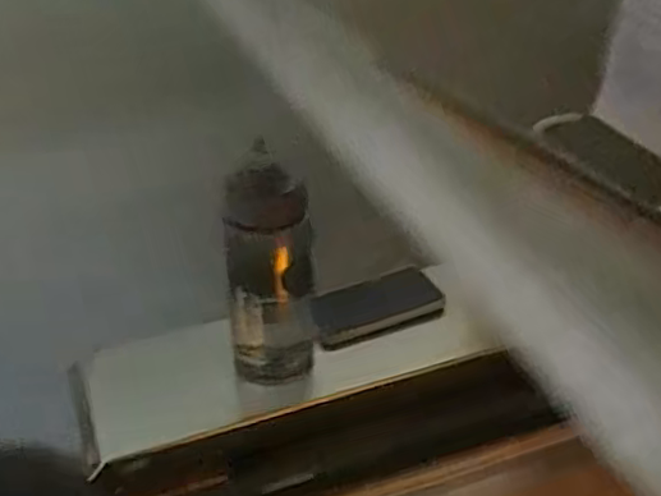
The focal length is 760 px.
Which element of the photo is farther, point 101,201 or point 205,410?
point 205,410

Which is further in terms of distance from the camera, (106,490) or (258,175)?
(106,490)

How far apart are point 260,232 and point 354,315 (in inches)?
8.44

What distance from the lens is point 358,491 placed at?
744mm

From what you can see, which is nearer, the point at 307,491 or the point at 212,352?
the point at 307,491

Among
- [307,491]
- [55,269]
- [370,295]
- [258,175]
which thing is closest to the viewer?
[258,175]

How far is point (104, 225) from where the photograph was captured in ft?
2.589

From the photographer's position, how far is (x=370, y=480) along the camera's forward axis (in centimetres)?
75.8

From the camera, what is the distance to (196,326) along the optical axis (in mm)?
842

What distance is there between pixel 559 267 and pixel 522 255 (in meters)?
0.048

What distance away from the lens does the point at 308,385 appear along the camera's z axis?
81.8 centimetres

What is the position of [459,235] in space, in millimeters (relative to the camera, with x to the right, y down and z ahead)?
(154, -14, 933)

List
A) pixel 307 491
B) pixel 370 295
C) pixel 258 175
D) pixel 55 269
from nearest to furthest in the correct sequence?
1. pixel 258 175
2. pixel 307 491
3. pixel 55 269
4. pixel 370 295

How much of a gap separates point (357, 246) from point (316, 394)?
0.214m

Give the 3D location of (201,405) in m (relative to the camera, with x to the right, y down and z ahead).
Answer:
(-0.155, 0.189, 0.895)

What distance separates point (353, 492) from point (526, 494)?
0.799 m

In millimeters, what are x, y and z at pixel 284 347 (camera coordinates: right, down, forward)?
(-51, 109, 833)

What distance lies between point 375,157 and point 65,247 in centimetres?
35.3

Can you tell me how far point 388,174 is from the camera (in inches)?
34.09

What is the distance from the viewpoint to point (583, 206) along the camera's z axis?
2.960 ft

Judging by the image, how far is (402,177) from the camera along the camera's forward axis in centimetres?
86.6

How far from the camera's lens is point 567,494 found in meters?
1.430

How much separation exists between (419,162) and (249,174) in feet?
0.842
